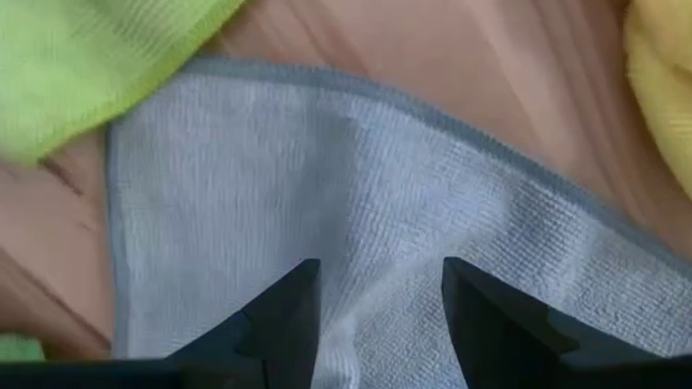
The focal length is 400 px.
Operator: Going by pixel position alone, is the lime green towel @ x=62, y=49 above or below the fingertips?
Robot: above
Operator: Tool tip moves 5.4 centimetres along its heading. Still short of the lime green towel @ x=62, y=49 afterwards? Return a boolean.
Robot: false
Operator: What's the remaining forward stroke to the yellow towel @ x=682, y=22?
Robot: roughly 1.0 inches
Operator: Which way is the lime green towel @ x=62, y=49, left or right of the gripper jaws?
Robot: left
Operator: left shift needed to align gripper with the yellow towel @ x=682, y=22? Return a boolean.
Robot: false
